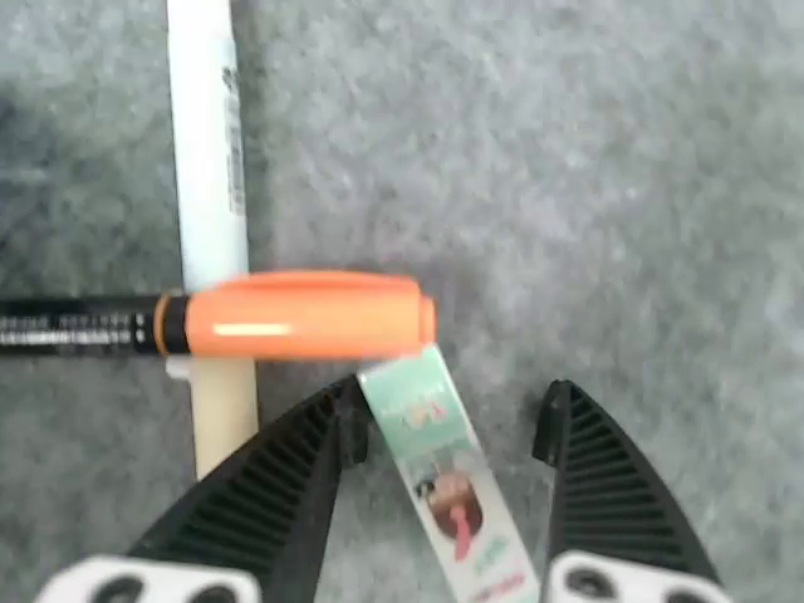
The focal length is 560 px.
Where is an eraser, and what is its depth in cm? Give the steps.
Position in the image: (411, 395)
Edges: (412, 502), (489, 468)
Apparent size = sqrt((489 - 412)^2 + (502 - 468)^2) = 84 px
True size: about 1.8 cm
Distance = focal length * true size / apparent size = 560 * 1.8 / 84 = 12.0 cm
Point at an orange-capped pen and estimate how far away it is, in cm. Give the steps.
Position in the image: (299, 314)
Edges: (217, 287), (217, 356)
Apparent size = 356 - 287 = 69 px
True size: about 1.2 cm
Distance = focal length * true size / apparent size = 560 * 1.2 / 69 = 9.7 cm
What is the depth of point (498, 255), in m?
0.128
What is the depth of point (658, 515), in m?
0.088
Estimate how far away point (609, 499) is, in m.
0.092
